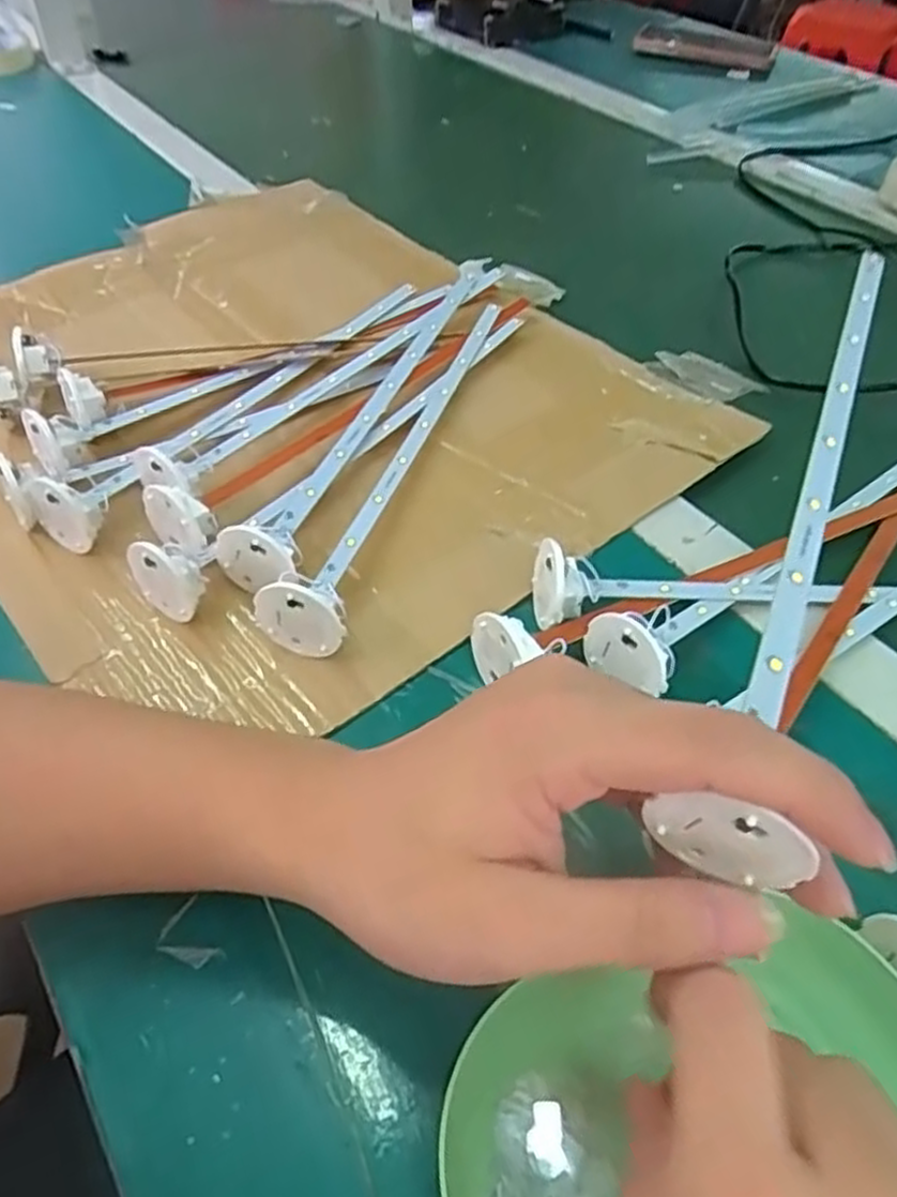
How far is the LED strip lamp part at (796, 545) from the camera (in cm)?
26.5
